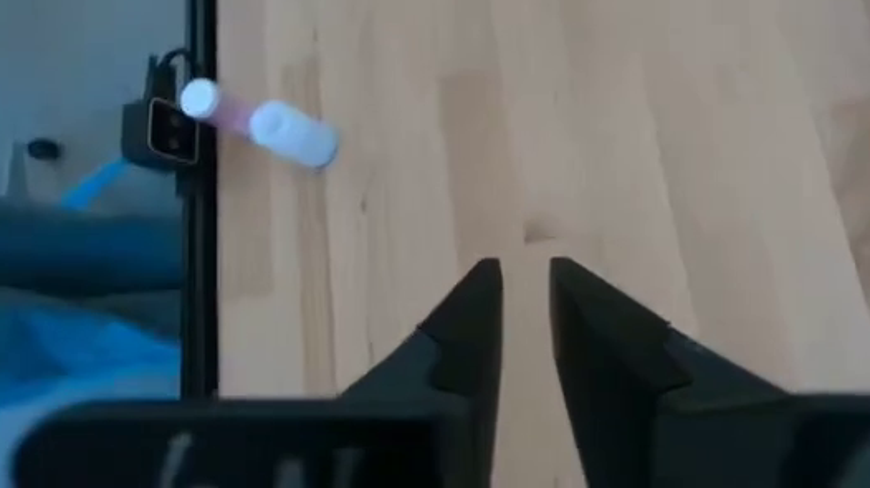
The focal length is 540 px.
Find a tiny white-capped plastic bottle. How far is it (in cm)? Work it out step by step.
Pixel: (298, 138)
Opposite edges: (185, 86), (337, 153)
Apparent size = √((337 - 185)² + (153 - 86)²) = 166 px
Actual size ≈ 11.0 cm
Depth = focal length × actual size / apparent size = 540 × 11.0 / 166 = 35.8 cm
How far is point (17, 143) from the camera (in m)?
1.61
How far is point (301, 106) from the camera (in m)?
0.42
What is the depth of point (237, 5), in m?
0.46
